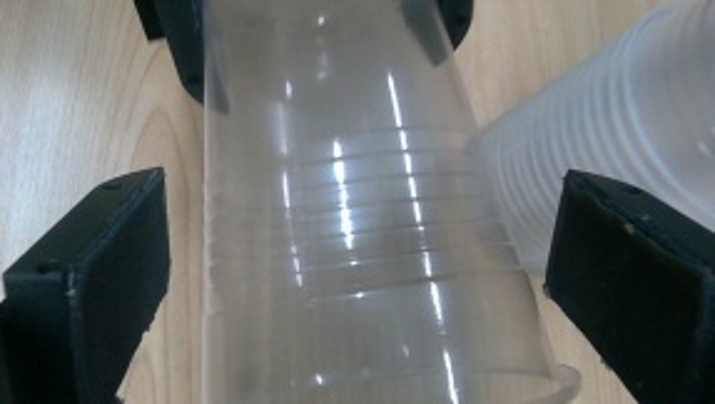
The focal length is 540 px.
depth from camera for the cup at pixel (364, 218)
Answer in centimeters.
10.2
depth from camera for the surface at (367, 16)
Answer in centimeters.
11.7
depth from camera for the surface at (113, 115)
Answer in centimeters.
19.1
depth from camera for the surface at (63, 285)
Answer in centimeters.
6.0
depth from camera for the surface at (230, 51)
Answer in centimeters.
11.4
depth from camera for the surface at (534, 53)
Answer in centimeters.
27.0
